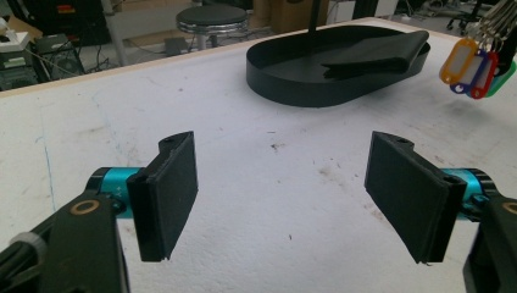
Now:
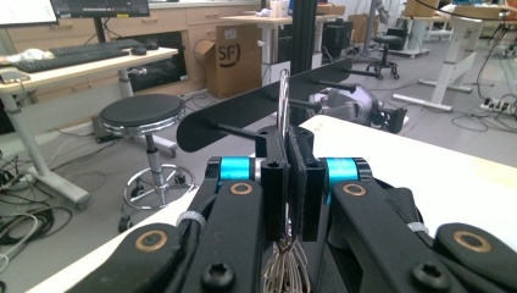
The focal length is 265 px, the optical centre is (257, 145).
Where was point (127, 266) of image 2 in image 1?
on the gripper
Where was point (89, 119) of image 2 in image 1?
[162, 40]
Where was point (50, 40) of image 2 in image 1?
out of view
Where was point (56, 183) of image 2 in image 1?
hidden
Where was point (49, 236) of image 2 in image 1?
hidden
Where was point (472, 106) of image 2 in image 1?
out of view
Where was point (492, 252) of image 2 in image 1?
on the gripper
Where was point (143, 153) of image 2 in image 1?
hidden
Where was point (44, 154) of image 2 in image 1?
[126, 63]
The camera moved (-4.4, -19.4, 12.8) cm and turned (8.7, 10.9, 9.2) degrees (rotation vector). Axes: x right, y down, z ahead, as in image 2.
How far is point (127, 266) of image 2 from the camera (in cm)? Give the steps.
In image 1: it moves with the camera, so can't triangulate
Estimated depth ≈ 5.0 cm
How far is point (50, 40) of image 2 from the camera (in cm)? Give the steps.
In image 1: out of view, so can't triangulate
Estimated depth ≈ 173.1 cm
